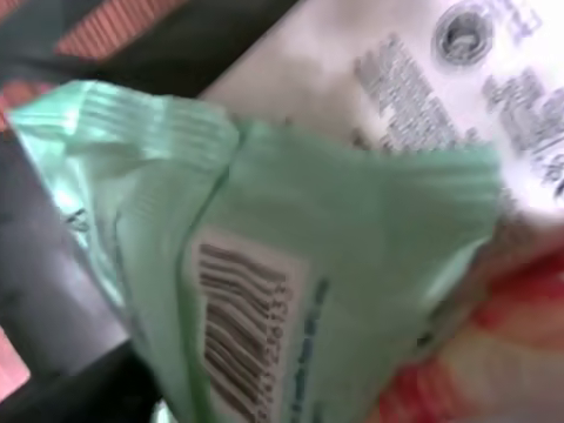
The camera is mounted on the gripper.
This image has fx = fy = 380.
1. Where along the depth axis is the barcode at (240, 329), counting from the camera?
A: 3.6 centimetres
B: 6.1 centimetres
B
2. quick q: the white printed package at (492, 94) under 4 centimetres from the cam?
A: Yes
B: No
B
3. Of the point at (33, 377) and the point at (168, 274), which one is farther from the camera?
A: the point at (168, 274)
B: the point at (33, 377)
B
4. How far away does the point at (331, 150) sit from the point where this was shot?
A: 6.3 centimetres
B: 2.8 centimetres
A
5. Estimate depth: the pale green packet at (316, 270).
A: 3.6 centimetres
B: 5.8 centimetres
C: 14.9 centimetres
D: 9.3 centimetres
B
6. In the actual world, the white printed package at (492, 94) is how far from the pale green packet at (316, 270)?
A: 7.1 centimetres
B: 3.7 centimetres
B
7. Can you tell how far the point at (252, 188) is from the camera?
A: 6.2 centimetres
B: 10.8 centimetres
A
